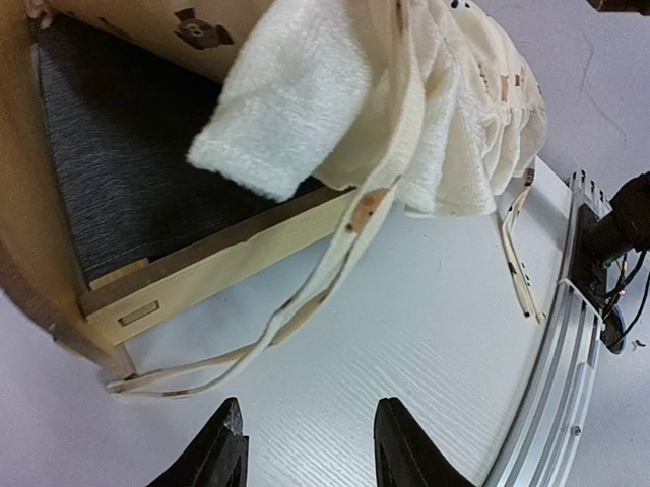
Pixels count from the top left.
Input: In terms of distance from the camera, does the surface at <161, 362> exceed the surface at <587, 135>? Answer yes or no.
Output: no
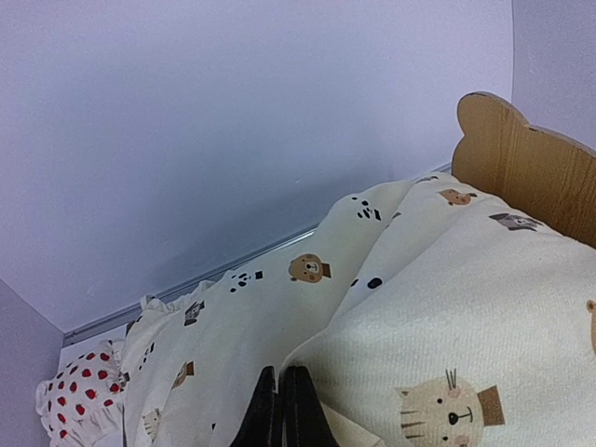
Input: In terms of distance from the camera, does the surface at <191, 163> exceed the surface at <182, 70>? Answer yes or no.
Output: yes
